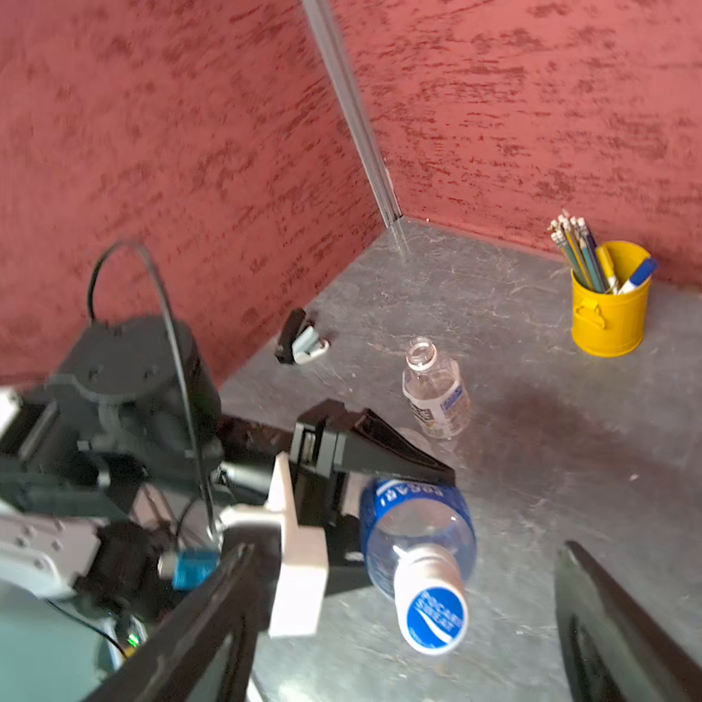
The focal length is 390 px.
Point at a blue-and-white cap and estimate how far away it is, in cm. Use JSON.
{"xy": [429, 598], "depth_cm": 16.4}
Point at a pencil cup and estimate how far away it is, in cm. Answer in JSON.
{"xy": [609, 317], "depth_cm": 49.6}
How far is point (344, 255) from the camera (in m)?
0.954
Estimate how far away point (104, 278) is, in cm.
62.9
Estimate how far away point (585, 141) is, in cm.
55.9
